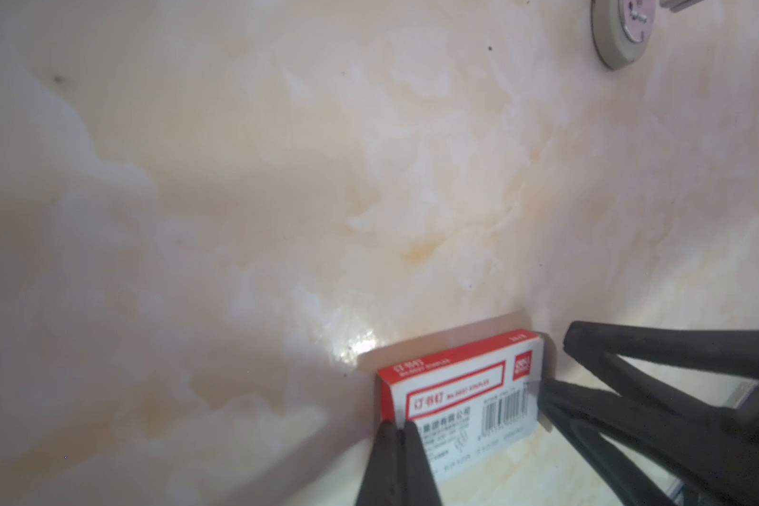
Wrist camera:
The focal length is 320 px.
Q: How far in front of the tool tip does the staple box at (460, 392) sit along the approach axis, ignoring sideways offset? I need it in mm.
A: 14 millimetres from the fingertips.
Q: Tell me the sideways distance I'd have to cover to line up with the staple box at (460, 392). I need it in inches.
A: 0.9 inches right to line up with the staple box at (460, 392).
